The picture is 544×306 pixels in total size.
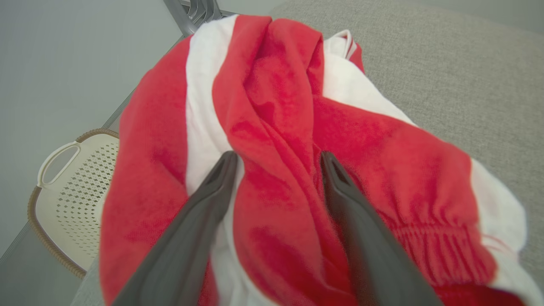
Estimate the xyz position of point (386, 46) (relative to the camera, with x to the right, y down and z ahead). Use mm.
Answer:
(116, -101, 208)

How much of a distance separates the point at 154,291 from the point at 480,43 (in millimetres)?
307

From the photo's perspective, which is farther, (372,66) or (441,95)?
(372,66)

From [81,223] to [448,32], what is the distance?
71.9 centimetres

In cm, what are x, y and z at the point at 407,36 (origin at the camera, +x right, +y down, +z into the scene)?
(14.0, -11.3, 21.0)

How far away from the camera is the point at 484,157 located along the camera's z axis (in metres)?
0.141

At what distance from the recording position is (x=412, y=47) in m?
0.200

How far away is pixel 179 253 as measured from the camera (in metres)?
0.059

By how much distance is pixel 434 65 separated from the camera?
0.186m

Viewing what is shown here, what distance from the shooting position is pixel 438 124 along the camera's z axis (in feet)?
0.514

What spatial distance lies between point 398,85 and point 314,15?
0.513 ft

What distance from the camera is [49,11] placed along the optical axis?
1.224ft

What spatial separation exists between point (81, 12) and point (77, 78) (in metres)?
0.144

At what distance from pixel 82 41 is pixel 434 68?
0.651 meters

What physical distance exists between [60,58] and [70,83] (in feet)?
0.180

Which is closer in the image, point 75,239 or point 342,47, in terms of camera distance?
point 342,47

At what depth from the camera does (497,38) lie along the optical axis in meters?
0.195

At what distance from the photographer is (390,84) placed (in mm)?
182

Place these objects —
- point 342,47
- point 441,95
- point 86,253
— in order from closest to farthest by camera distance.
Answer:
point 342,47 < point 441,95 < point 86,253

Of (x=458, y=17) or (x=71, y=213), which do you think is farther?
(x=71, y=213)

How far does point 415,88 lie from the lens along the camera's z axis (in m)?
0.176

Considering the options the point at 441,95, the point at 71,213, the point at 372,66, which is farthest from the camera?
the point at 71,213

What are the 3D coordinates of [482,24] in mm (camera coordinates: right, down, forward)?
(226, -131, 210)
